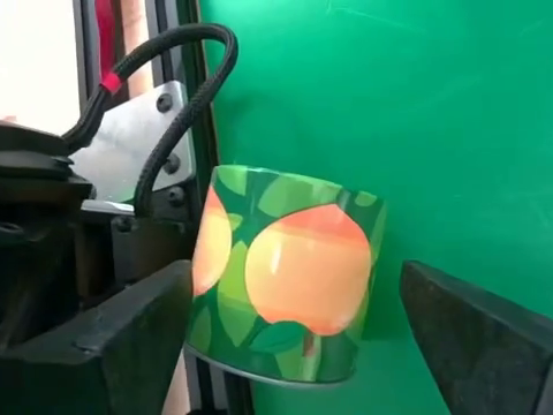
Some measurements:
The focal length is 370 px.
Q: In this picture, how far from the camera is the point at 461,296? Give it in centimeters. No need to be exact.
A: 8 centimetres from the camera.
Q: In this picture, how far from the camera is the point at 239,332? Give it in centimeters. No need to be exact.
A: 10 centimetres from the camera.
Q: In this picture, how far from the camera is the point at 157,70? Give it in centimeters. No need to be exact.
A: 18 centimetres from the camera.
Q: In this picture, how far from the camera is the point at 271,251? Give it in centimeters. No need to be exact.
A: 10 centimetres from the camera.
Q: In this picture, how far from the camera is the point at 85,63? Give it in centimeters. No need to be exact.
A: 20 centimetres from the camera.
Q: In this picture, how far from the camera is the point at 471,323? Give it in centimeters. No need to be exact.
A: 8 centimetres from the camera.
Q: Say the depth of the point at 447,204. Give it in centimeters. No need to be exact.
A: Its depth is about 14 centimetres.
